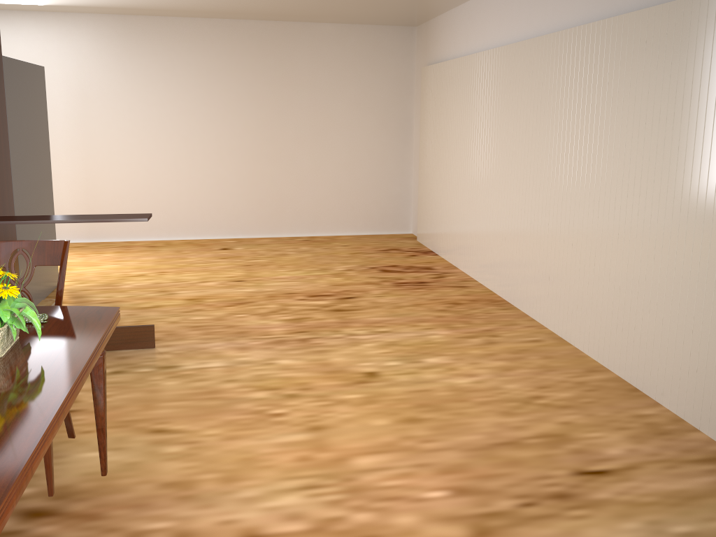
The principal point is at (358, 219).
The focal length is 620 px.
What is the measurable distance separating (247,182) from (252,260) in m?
1.37

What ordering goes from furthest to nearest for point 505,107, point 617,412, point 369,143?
point 369,143 > point 505,107 > point 617,412

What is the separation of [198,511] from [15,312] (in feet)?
3.43

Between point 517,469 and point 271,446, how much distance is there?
1022mm

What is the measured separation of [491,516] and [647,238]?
1.68 meters

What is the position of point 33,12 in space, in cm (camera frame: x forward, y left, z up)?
(642, 337, 214)

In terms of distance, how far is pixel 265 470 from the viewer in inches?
96.6

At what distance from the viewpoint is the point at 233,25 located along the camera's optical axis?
22.4 feet

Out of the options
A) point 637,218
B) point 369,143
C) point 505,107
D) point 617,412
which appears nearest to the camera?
point 617,412

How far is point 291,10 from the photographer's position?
6242 millimetres

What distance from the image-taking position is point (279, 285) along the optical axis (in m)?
5.16

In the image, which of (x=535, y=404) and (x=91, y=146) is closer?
(x=535, y=404)

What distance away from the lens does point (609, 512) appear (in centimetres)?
222

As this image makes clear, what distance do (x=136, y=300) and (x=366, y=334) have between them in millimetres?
1880

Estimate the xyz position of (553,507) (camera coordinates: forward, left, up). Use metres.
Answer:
(2.24, -0.71, -1.05)

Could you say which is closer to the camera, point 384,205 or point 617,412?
point 617,412

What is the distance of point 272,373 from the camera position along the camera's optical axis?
3.39 m

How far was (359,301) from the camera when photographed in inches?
187

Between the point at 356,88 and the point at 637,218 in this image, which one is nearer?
the point at 637,218

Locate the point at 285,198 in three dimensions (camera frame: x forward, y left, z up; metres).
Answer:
(7.24, 0.85, 0.24)

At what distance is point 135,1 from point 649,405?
536cm

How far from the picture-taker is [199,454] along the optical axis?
257 cm

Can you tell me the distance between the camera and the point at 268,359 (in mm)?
3591
